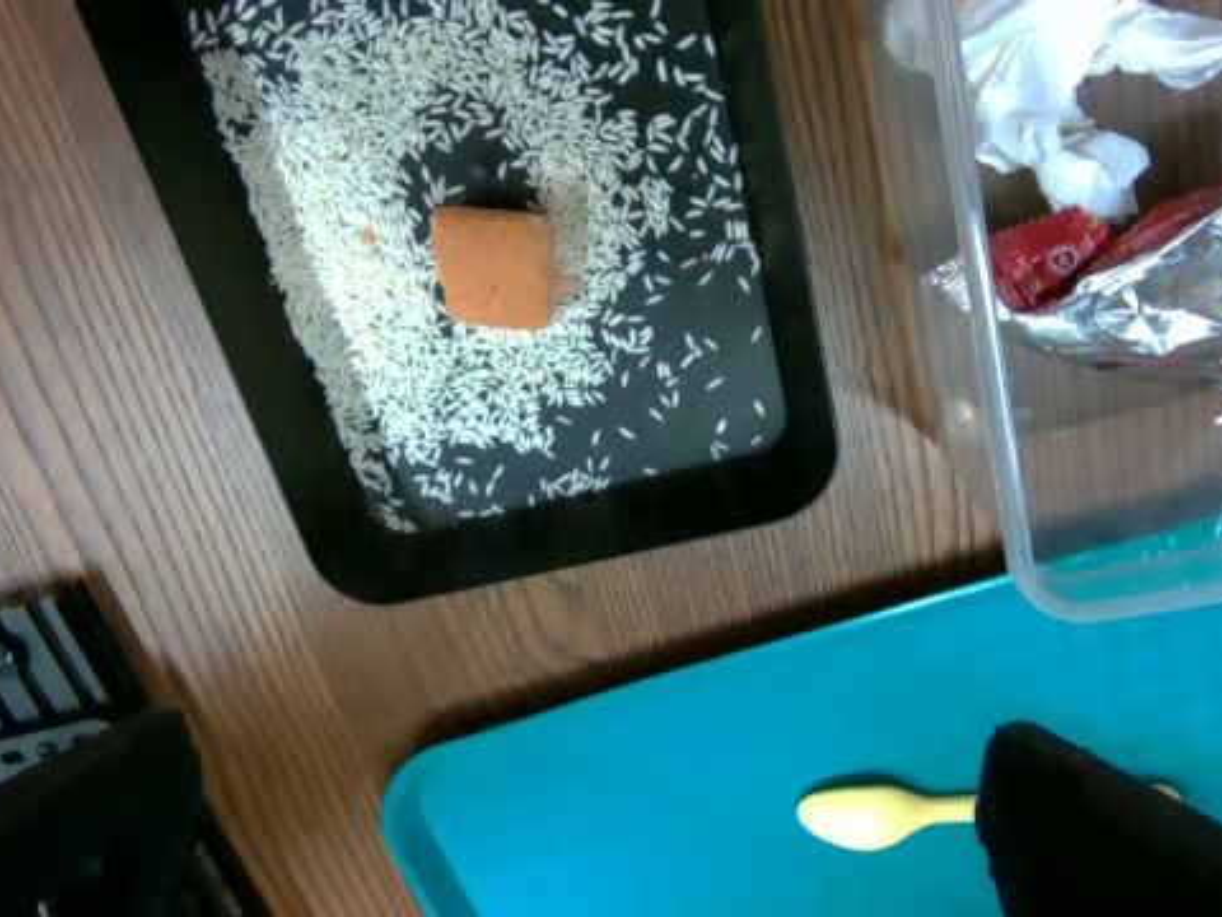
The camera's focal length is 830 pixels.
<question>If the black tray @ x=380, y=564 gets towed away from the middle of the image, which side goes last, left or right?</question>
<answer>right</answer>
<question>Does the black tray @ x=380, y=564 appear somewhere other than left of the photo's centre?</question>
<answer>no</answer>
